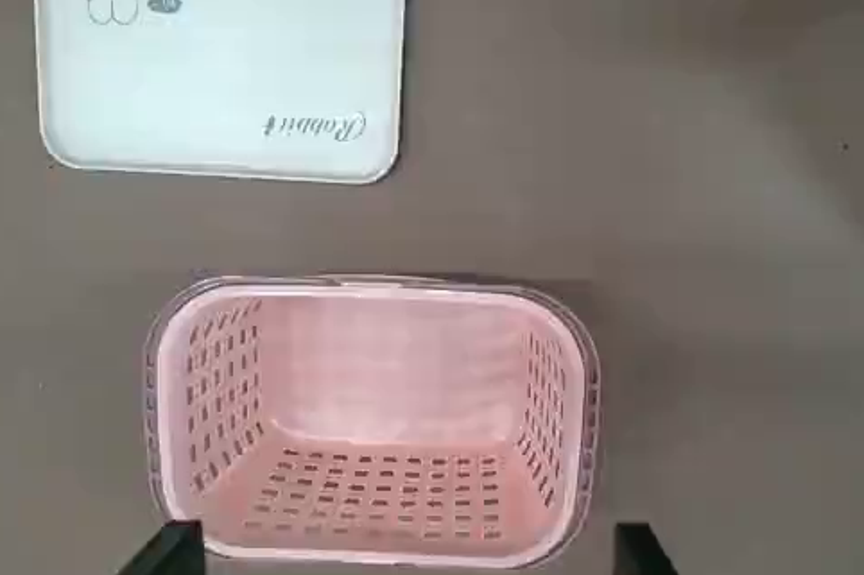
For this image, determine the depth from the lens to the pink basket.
About 0.637 metres.

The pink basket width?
About 0.200 metres.

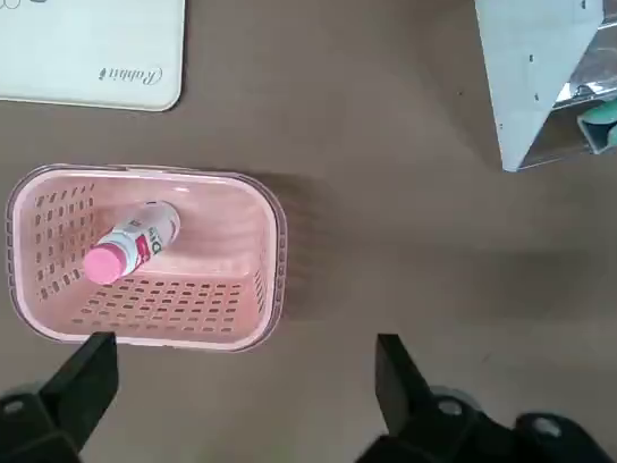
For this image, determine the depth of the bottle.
About 0.487 metres.

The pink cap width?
About 0.040 metres.

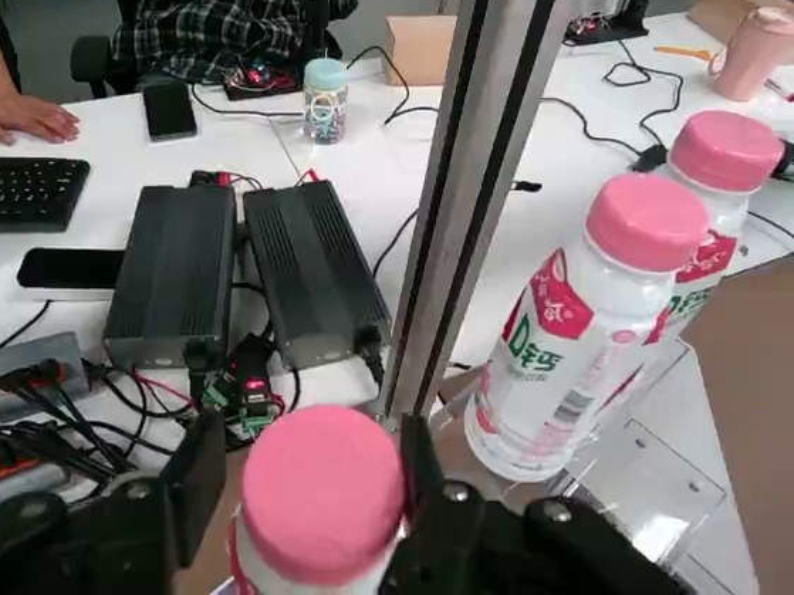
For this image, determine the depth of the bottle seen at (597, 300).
About 0.220 metres.

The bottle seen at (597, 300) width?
About 0.050 metres.

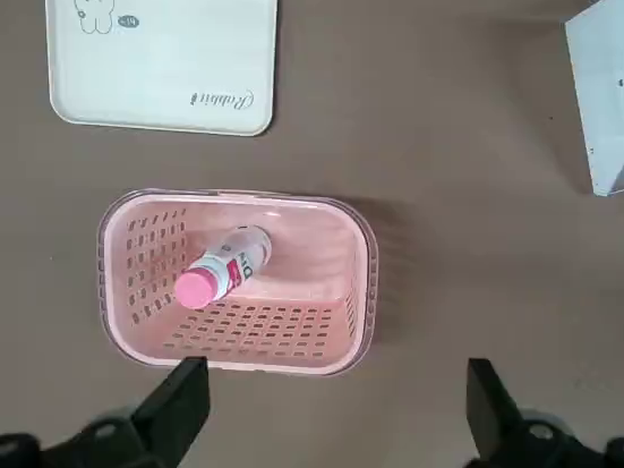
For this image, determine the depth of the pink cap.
About 0.435 metres.

